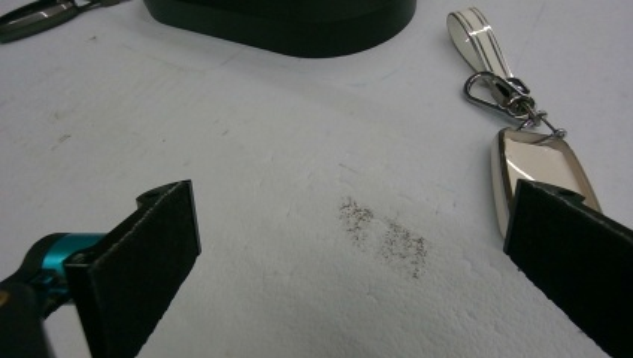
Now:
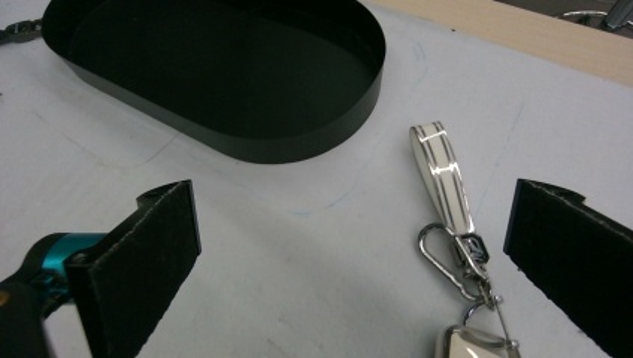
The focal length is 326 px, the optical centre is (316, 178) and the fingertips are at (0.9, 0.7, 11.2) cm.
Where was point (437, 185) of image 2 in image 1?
[475, 44]
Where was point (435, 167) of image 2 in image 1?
[472, 31]
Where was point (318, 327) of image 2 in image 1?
[383, 153]
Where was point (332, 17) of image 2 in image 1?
out of view
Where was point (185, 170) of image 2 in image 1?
[254, 68]
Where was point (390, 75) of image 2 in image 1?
out of view
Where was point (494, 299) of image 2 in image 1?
[539, 112]
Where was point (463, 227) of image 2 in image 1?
[503, 74]
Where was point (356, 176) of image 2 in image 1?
[403, 59]
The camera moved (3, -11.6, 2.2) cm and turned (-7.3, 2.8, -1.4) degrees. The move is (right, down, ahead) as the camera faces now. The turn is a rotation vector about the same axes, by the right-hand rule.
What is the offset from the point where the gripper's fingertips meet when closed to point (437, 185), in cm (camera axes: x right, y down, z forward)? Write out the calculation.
Same point in image 1: (475, 44)
Lens distortion: small
Without the rotation = (475, 44) rotated by (7.3, -2.8, 1.4) degrees = (469, 0)
Shift in y = 0 - 185 = -185 px
Pixels from centre = 0 - 178 = -178 px
Depth = (focal length × move down - pixels from centre × move ahead) / shift = (326 × (-11.6) - (-178) × 2.2) / (-185) = (-3781.6 - (-391.6)) / (-185) = -3390 / (-185) = 18.3 cm
Right of the camera = (x - centre x) × depth / focal length = (437 - 316) × 18.3 / 326 = 6.8 cm
Down from the camera = (y - centre y) × depth / focal length = (185 - 178) × 18.3 / 326 = 0.4 cm
From the fingertips = (right, down, depth) - fingertips = (6.8, 0.4, 18.3) - (0.9, 0.7, 11.2) = (5.9, -0.3, 7.1) cm
Would closing now pinch that exact spot? no
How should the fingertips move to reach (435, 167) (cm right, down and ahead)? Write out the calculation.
Same point in image 1: (472, 31)
Lens distortion: small
Without the rotation = (472, 31) rotated by (7.3, -2.8, 1.4) degrees = (467, -14)
Shift in y = -14 - 167 = -181 px
Pixels from centre = -14 - 178 = -192 px
Depth = (focal length × move down - pixels from centre × move ahead) / shift = (326 × (-11.6) - (-192) × 2.2) / (-181) = (-3781.6 - (-422.4)) / (-181) = -3359.2 / (-181) = 18.6 cm
Right of the camera = (x - centre x) × depth / focal length = (435 - 316) × 18.6 / 326 = 6.8 cm
Down from the camera = (y - centre y) × depth / focal length = (167 - 178) × 18.6 / 326 = -0.6 cm
From the fingertips = (right, down, depth) - fingertips = (6.8, -0.6, 18.6) - (0.9, 0.7, 11.2) = (5.9, -1.3, 7.4) cm
Would closing now pinch that exact spot? no
